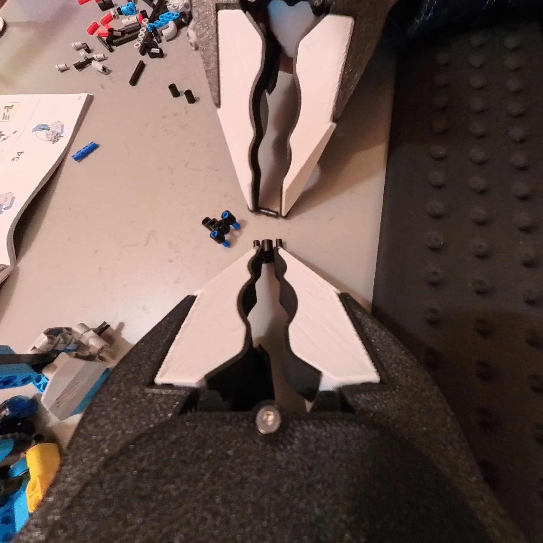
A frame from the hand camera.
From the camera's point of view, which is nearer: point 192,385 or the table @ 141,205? point 192,385
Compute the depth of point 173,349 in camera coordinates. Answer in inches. about 2.8 in
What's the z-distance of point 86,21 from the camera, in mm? about 271 mm
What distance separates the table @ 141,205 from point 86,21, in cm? about 28.2 cm
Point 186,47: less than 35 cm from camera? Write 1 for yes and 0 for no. 1
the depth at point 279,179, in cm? about 18.1 cm
